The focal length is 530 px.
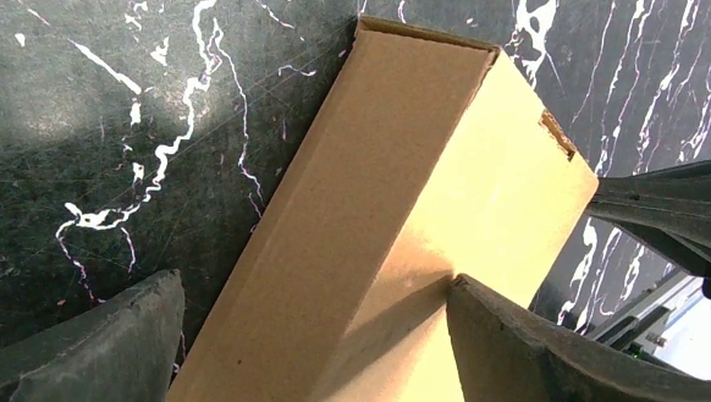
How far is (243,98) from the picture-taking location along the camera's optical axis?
0.142 m

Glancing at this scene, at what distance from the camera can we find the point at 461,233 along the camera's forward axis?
143 millimetres

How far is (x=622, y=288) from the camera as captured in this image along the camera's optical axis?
1.449 feet

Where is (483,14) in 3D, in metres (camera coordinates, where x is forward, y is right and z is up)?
(0.197, 0.046, 0.068)

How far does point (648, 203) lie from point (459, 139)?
118 millimetres

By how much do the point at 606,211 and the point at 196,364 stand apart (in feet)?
0.542

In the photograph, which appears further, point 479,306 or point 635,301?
point 635,301

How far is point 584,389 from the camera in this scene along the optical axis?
7.5cm

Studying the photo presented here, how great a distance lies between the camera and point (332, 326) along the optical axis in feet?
0.416

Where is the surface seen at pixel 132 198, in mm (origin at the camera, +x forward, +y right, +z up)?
(130, -56, 1)

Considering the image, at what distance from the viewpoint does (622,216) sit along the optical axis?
8.38 inches

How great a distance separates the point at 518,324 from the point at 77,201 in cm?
10.2

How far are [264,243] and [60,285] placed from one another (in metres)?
0.054

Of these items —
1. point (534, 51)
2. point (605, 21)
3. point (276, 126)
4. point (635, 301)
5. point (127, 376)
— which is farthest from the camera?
point (635, 301)

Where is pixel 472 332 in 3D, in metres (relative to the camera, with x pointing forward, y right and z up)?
(0.128, 0.028, -0.032)

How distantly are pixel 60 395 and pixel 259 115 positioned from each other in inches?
3.57

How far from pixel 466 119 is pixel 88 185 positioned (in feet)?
0.297

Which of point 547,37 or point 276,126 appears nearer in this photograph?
point 276,126

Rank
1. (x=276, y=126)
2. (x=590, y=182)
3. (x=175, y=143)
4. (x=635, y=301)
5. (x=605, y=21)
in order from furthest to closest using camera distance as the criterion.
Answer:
1. (x=635, y=301)
2. (x=605, y=21)
3. (x=590, y=182)
4. (x=276, y=126)
5. (x=175, y=143)

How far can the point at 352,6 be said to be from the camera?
156 millimetres

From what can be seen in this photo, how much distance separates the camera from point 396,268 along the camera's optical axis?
0.423 ft

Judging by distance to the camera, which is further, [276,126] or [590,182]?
[590,182]

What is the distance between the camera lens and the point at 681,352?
73.5 centimetres
